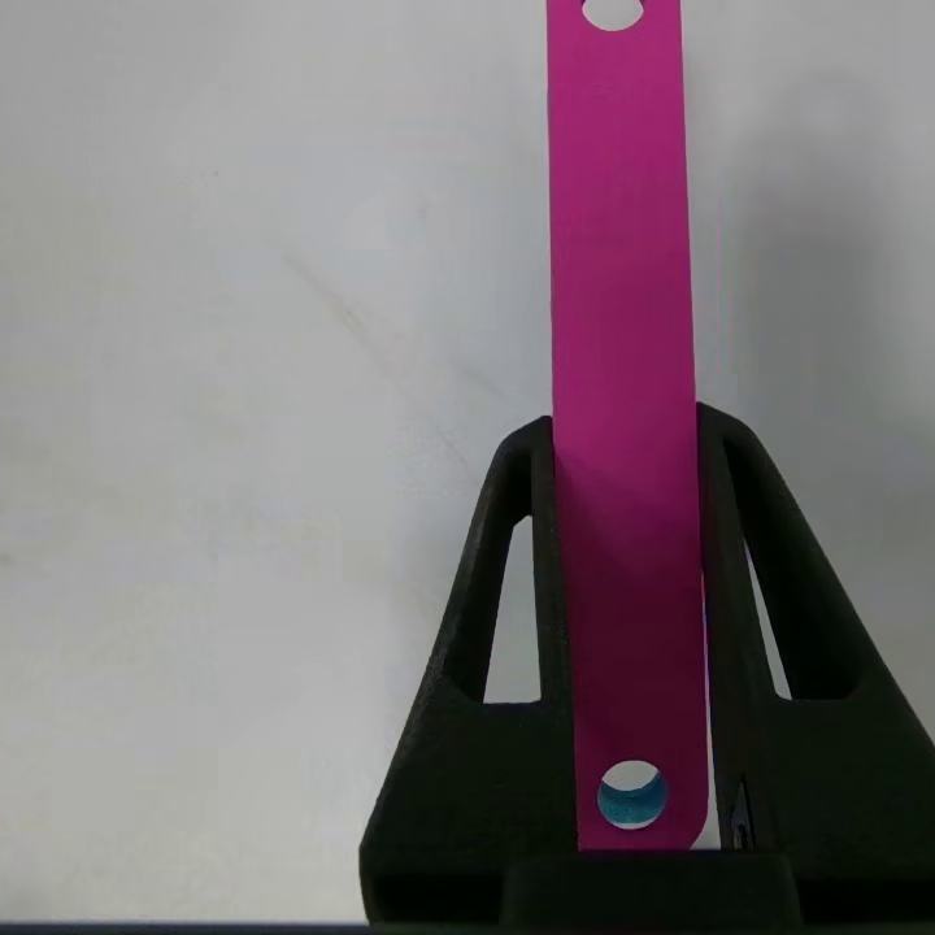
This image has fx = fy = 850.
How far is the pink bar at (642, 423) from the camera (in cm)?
11.7
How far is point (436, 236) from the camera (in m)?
0.176
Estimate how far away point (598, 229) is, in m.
0.115
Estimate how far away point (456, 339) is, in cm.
17.2
